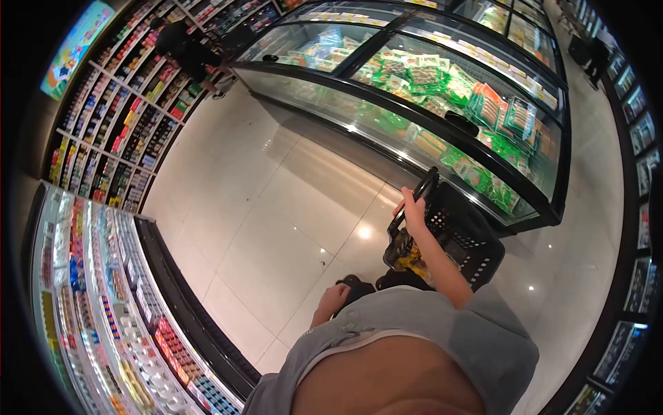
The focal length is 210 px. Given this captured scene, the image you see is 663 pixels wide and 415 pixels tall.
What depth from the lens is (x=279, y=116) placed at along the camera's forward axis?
148.7cm

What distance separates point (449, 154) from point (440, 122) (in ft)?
1.209

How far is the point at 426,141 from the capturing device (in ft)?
2.800

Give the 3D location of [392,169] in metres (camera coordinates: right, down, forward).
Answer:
(0.347, -0.309, 1.362)

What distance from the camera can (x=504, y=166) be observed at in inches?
19.25

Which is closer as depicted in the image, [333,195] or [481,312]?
[481,312]

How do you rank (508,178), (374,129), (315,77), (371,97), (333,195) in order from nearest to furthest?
(508,178)
(371,97)
(315,77)
(374,129)
(333,195)

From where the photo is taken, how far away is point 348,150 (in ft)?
4.586

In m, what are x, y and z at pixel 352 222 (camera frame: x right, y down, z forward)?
(0.078, 0.036, 1.370)

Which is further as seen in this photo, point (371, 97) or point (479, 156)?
point (371, 97)

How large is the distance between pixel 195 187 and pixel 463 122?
2067mm

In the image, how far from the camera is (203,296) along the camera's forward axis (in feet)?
4.857

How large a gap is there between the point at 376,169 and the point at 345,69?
82.1 cm

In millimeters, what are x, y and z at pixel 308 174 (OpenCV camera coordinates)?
(-228, -295, 1482)

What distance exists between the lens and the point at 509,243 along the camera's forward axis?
1.092 m

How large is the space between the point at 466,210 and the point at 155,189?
10.037 ft

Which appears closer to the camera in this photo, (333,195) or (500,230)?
(500,230)

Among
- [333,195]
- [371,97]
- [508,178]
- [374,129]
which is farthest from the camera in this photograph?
[333,195]

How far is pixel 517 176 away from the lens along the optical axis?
1.554ft

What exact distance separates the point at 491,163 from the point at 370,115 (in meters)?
0.627

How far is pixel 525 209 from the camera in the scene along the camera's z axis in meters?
0.696

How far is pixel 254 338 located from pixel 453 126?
1740 mm

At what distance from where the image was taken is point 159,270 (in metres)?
1.374
